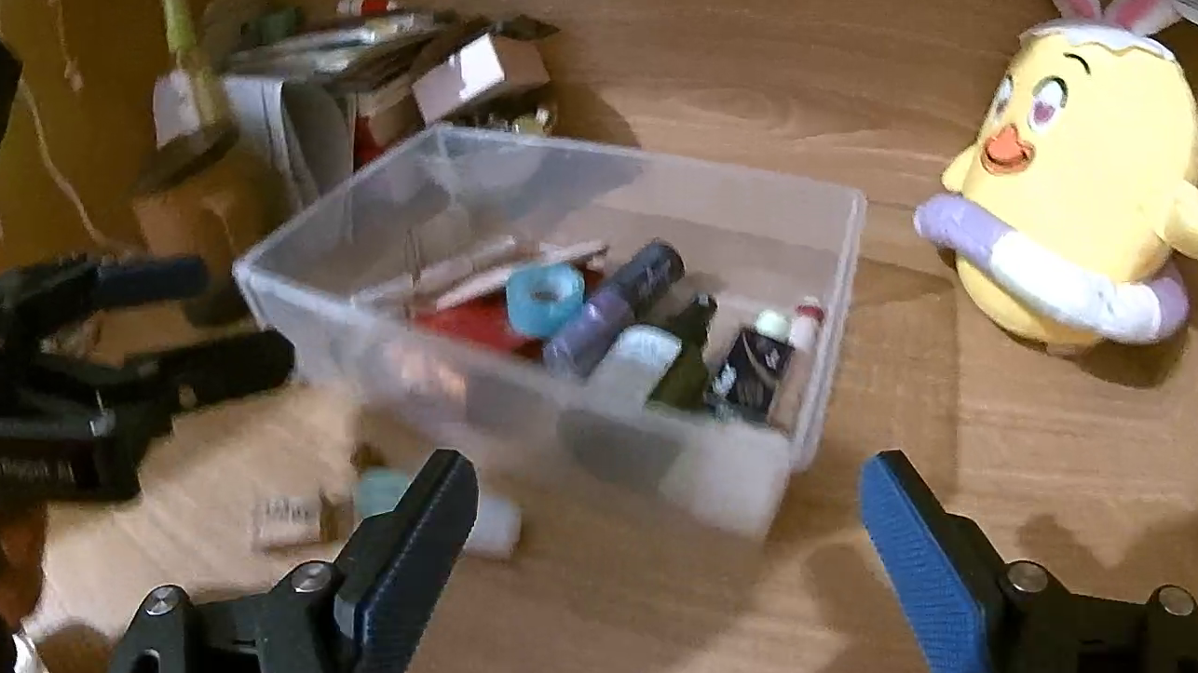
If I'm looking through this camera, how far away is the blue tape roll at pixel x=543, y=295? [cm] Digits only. 29.4
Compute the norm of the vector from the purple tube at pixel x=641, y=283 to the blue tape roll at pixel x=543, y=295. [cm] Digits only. 5.2
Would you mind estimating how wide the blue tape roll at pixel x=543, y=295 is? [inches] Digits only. 1.5
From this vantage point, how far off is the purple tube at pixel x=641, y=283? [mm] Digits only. 285
